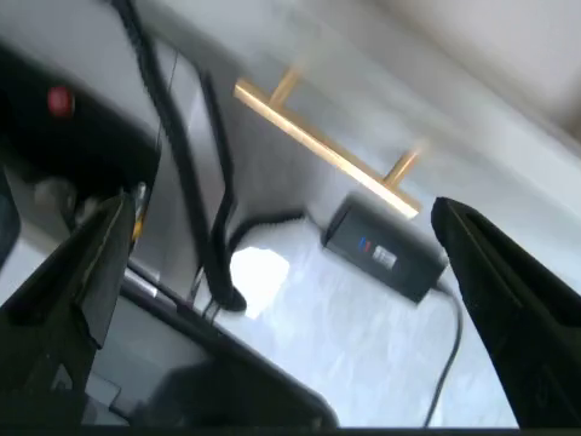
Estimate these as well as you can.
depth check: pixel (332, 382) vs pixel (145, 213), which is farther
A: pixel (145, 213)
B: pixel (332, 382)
B: pixel (332, 382)

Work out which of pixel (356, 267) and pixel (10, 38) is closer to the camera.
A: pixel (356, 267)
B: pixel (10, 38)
B: pixel (10, 38)

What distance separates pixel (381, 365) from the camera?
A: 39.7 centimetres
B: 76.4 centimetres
B: 76.4 centimetres

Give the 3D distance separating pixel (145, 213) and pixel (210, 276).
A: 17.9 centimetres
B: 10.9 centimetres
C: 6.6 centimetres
B: 10.9 centimetres

